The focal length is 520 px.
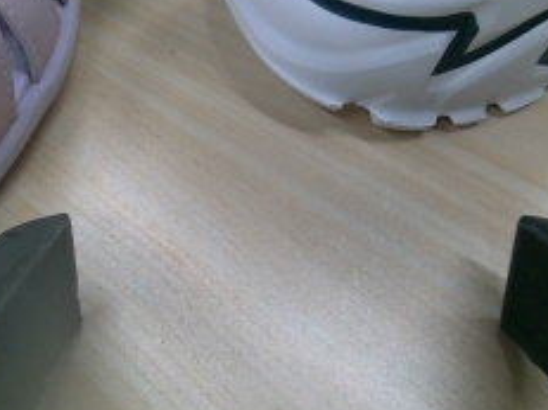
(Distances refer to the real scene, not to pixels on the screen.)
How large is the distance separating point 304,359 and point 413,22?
68mm

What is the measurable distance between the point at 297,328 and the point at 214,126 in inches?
2.02

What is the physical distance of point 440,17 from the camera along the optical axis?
10.1cm

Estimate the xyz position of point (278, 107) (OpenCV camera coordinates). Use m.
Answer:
(0.001, -0.023, 0.125)

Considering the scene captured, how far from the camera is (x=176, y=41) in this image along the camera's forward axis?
13.4 centimetres

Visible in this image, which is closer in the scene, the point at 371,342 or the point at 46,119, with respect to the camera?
the point at 371,342

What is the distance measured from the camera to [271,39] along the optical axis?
11.2cm

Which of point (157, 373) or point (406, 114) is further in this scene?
point (406, 114)

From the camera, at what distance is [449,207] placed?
4.48 inches

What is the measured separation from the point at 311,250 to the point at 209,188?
0.026m

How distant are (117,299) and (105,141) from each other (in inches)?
1.54

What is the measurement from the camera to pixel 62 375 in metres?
0.094

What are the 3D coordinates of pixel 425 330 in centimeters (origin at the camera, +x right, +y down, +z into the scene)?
(2.9, 2.4, 10.1)

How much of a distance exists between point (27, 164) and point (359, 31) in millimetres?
79

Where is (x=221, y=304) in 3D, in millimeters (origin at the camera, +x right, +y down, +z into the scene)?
(-10, 20, 102)

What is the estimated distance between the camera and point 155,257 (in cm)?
10.6

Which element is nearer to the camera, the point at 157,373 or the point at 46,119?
the point at 157,373

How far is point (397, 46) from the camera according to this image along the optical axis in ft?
0.341

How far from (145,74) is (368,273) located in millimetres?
74

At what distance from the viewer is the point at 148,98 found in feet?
0.411

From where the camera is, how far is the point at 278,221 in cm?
11.1
